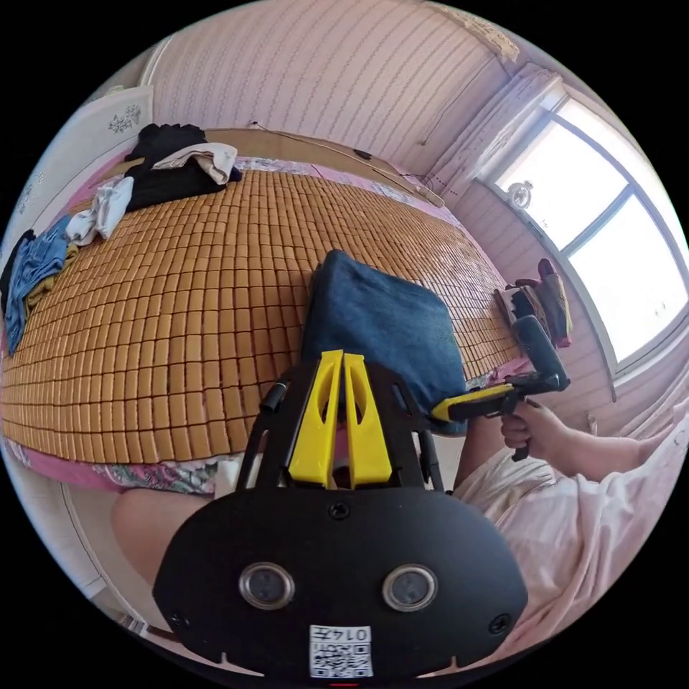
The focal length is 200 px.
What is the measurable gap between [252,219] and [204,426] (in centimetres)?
50.0

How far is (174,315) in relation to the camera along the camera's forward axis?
263 mm

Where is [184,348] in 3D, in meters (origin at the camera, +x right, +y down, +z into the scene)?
(-0.254, -0.006, 0.255)

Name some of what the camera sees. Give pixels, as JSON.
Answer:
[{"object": "folded jeans", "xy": [387, 322]}]

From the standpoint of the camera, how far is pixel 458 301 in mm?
631

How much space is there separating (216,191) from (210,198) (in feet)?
0.144

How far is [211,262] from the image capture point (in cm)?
33.3

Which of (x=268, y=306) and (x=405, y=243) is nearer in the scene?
(x=268, y=306)

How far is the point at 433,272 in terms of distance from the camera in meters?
0.645

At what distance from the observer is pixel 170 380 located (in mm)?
227

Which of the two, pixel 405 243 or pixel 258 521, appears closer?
pixel 258 521

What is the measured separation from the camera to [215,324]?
0.291 metres

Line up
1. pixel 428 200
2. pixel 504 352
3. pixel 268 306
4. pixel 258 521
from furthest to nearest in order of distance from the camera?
1. pixel 428 200
2. pixel 504 352
3. pixel 268 306
4. pixel 258 521

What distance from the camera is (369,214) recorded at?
2.198 ft

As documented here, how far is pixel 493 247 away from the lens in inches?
54.01

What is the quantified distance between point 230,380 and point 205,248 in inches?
12.12

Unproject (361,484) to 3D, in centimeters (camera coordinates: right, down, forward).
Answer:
(0.5, 4.5, 6.1)

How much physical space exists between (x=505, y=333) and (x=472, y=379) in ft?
1.394
